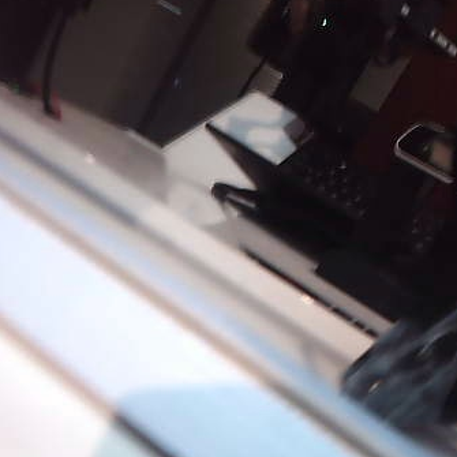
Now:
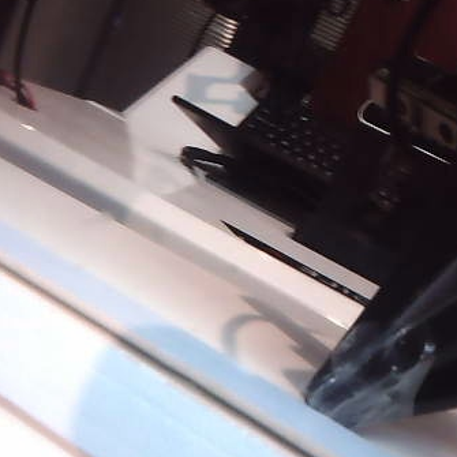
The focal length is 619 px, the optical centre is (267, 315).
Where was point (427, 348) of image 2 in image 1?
moved
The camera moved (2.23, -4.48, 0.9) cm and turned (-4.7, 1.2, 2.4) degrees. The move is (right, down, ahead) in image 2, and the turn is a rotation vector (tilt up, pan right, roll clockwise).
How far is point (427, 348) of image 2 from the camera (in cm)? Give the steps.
Same point in image 1: it moved, so can't triangulate
Estimated depth: about 10.7 cm
